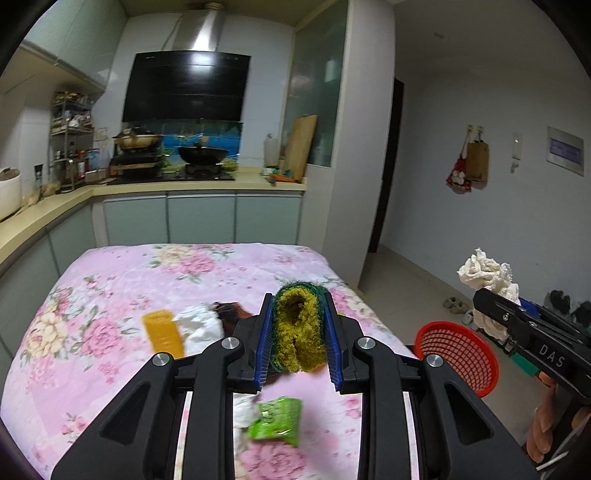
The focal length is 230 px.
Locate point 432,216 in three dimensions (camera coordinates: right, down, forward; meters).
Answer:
(1.331, -0.277, 1.909)

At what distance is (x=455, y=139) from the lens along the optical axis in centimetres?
151.7

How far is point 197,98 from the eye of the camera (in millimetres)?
1166

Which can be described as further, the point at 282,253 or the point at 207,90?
the point at 207,90

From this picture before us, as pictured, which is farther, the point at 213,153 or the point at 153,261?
the point at 213,153

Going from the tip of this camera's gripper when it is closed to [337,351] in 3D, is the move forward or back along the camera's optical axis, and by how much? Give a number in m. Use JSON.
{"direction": "back", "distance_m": 0.061}

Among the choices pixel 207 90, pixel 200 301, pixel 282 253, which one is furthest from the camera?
pixel 207 90

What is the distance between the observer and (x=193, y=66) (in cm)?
103.9

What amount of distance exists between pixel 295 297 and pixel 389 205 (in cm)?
258.4

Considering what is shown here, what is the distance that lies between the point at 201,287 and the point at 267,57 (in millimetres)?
1756

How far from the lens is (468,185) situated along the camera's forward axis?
1475mm

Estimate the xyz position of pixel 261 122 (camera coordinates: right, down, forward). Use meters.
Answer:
(-0.253, -0.913, 1.514)

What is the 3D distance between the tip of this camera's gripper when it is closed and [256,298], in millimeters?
282

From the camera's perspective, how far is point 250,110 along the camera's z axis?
1.44m

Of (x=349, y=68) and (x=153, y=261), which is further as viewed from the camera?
(x=349, y=68)

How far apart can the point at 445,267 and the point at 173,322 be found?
2232mm

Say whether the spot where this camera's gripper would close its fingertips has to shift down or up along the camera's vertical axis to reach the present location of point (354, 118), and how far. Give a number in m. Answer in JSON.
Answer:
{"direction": "up", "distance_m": 0.631}

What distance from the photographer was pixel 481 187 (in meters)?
1.39

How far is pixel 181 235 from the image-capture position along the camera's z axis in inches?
42.30

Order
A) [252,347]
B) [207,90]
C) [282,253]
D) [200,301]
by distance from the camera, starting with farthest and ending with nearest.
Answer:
[207,90], [282,253], [200,301], [252,347]

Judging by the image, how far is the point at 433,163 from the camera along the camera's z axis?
5.899 feet

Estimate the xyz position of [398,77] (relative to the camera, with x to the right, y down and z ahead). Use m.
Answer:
(1.118, -1.821, 1.790)

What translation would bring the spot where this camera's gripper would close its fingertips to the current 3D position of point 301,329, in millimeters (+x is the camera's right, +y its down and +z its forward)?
(3, 4, -31)

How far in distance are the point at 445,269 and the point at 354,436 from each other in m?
2.13

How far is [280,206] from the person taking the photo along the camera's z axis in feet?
4.10

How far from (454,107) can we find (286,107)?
156.6 cm

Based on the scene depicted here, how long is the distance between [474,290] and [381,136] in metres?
1.56
